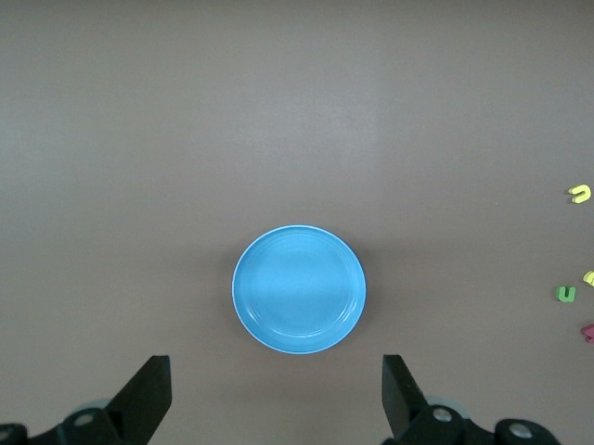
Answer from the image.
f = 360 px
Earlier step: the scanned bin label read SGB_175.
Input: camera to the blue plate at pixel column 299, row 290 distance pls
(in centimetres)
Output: about 55.1 cm
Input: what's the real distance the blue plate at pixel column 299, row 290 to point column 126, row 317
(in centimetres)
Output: about 28.1 cm
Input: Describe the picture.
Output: A round blue plate sits on a plain grey surface in front of two dark gripper fingers, with a few small colourful letter-like pieces at the right edge.
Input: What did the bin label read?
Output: The bin label read SGB_175.
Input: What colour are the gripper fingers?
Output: Black
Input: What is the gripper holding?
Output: The gripper isn't holding anything.
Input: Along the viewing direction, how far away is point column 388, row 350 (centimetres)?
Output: about 56.4 cm
